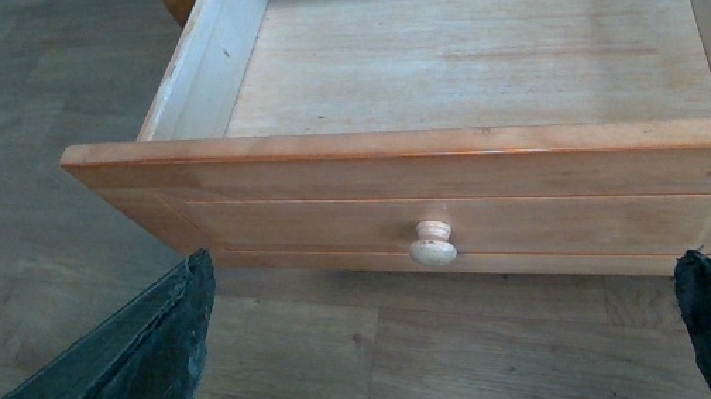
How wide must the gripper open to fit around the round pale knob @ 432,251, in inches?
0.8

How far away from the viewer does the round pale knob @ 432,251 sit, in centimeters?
28.4

